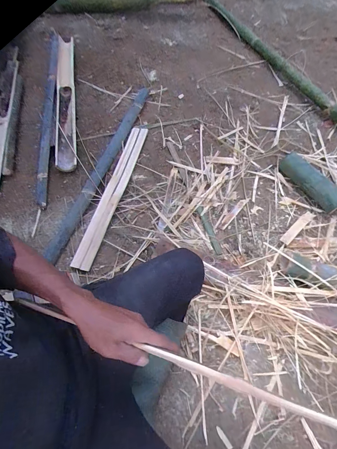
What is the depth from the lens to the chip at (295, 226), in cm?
86.2
